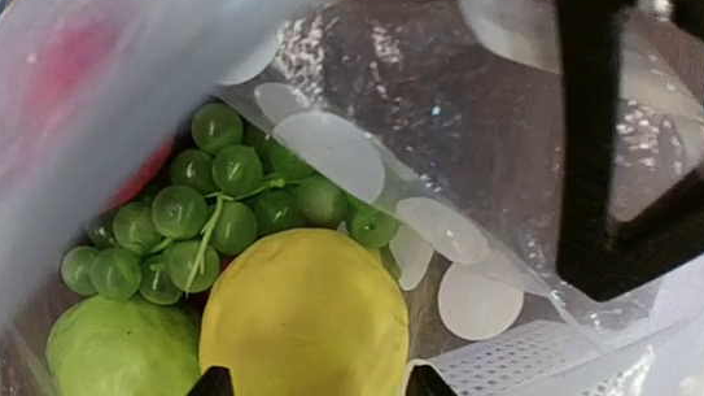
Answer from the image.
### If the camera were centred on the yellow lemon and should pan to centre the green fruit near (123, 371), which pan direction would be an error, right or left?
right

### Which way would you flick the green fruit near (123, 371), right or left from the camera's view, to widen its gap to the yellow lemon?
left

